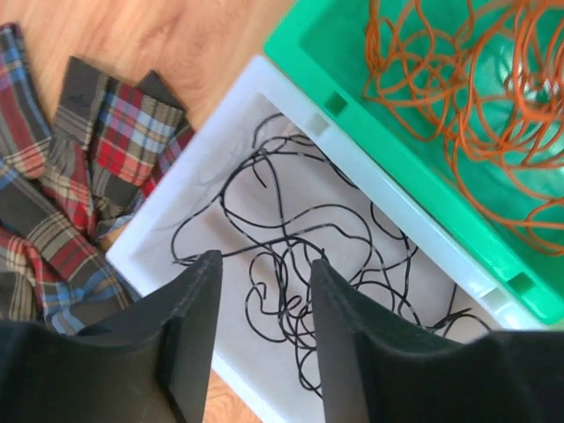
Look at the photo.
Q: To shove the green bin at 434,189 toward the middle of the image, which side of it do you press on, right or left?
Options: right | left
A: right
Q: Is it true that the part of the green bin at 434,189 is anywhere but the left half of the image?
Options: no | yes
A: yes
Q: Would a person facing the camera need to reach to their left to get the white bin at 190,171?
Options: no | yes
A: no
